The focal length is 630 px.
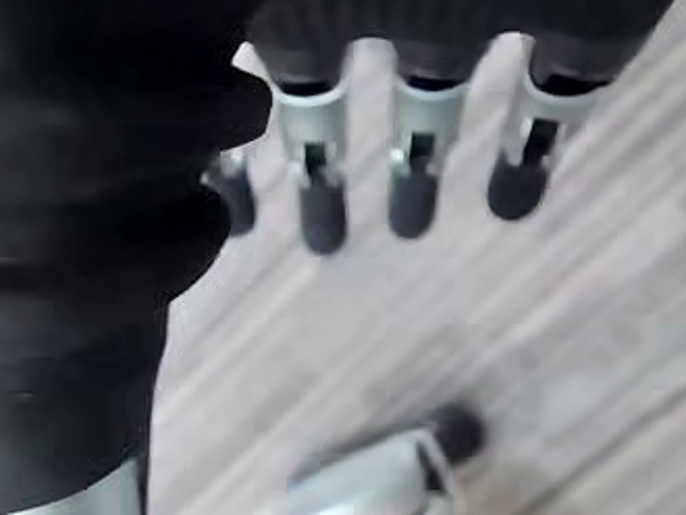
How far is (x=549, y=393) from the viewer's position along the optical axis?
529 millimetres

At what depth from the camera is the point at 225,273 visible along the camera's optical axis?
0.64 meters

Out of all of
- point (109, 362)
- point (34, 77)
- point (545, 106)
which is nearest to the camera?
point (34, 77)

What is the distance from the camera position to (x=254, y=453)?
60.9 cm

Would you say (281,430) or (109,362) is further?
(281,430)

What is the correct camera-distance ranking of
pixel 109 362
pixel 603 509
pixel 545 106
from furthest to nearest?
1. pixel 603 509
2. pixel 545 106
3. pixel 109 362

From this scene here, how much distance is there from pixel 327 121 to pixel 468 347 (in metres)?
0.41

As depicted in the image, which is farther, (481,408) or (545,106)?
(481,408)

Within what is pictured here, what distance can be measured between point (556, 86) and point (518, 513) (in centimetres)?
48.3

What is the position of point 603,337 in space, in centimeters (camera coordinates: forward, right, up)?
(52.0, 22.1, -6.8)

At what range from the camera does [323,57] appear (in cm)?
10.6

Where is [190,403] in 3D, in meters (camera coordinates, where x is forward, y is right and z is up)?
(0.636, -0.156, -0.150)

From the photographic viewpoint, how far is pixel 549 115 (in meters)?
0.15

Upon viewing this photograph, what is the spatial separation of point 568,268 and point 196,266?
1.682 feet

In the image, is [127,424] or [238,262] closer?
[127,424]

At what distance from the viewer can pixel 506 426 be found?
0.54 m

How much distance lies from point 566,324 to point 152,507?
1.483 ft

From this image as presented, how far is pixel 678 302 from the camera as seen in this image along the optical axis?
50.5 centimetres

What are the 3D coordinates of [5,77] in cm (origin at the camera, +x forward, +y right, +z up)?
(4.5, -2.3, 1.2)

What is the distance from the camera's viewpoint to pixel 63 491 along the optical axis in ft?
0.30

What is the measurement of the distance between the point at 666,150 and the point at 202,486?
53.0 centimetres

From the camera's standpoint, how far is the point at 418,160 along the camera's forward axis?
0.593ft
